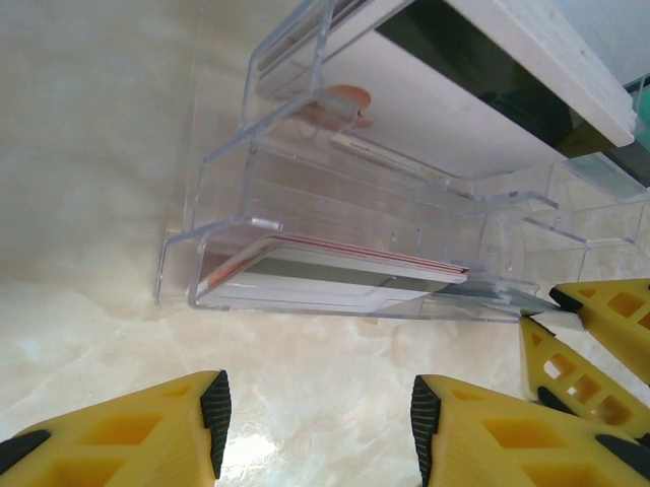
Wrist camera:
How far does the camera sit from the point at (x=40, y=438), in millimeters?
61
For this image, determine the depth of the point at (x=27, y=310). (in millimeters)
112
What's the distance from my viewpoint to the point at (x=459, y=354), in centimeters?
24.2
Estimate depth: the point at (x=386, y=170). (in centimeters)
19.3
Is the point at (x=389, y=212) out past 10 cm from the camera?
yes
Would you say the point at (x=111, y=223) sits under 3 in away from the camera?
no
